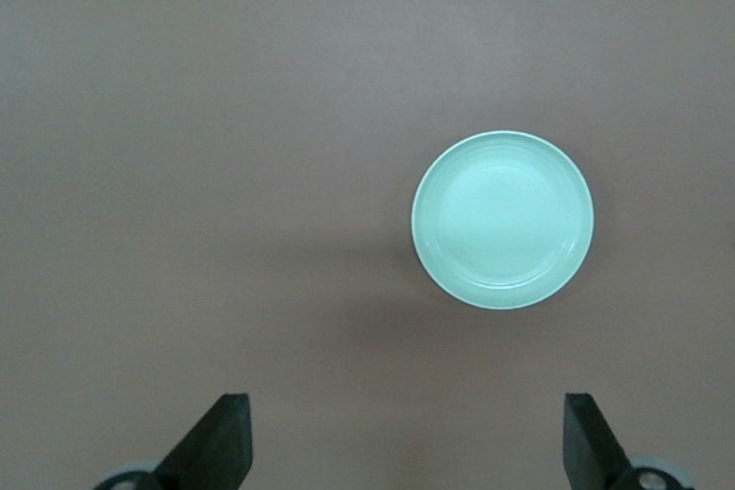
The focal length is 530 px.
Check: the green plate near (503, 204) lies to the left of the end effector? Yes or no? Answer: no
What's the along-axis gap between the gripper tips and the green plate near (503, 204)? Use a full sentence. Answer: Counting only the direction the gripper points, the green plate near (503, 204) is ahead of the jaw tips by 43.5 centimeters.
